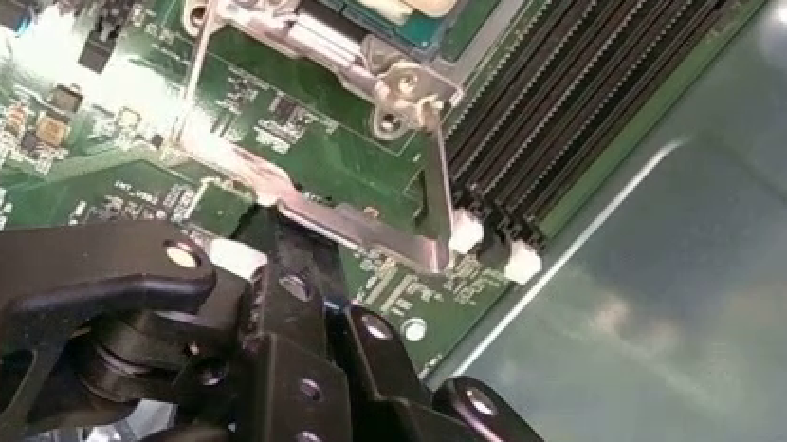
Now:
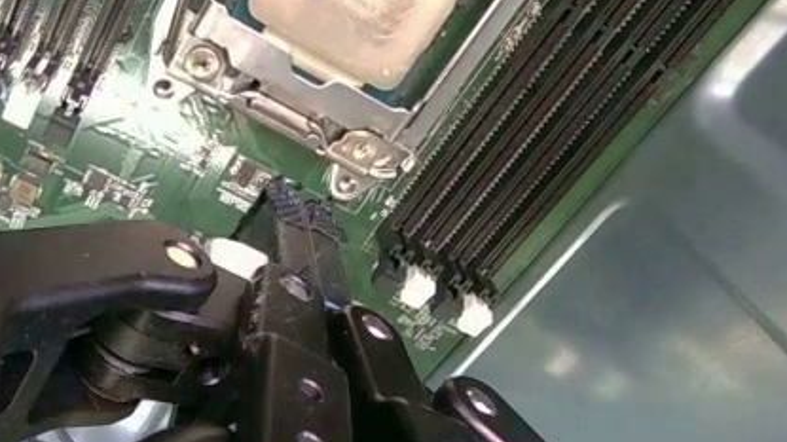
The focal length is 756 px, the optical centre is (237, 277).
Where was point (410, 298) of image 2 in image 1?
[456, 243]
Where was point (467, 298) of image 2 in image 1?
[515, 244]
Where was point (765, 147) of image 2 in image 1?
out of view
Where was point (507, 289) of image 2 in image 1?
[558, 233]
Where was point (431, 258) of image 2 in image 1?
[479, 201]
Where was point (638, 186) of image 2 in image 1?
[696, 124]
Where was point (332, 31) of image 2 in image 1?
out of view
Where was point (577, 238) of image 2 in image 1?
[629, 181]
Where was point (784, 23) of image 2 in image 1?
out of view
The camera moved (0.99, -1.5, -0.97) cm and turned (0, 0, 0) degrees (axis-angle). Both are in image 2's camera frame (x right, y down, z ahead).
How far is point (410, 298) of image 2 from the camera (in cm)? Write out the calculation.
Same point in image 1: (456, 243)
Lens distortion: small
With the camera's turn undone = (456, 243) rotated by (0, 0, 0) degrees = (456, 243)
Disparity in y = 243 - 298 = -55 px
Pixels from centre = 243 - 277 = -34 px
Depth = (focal length · move down - pixels from centre · move ahead) / disparity = (756 · (-1.5) - (-34) · (-0.97)) / (-55) = (-1134 - 32.98) / (-55) = -1166.98 / (-55) = 21.2 cm
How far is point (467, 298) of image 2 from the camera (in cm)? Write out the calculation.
Same point in image 1: (515, 244)
Lens distortion: small
With the camera's turn undone = (515, 244) rotated by (0, 0, 0) degrees = (515, 244)
Disparity in y = 244 - 298 = -54 px
Pixels from centre = 244 - 277 = -33 px
Depth = (focal length · move down - pixels from centre · move ahead) / disparity = (756 · (-1.5) - (-33) · (-0.97)) / (-54) = (-1134 - 32.01) / (-54) = -1166.01 / (-54) = 21.6 cm
